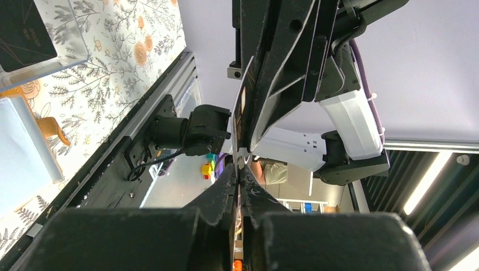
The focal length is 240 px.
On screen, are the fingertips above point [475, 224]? yes
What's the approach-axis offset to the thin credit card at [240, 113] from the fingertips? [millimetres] 20
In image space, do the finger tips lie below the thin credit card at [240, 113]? yes
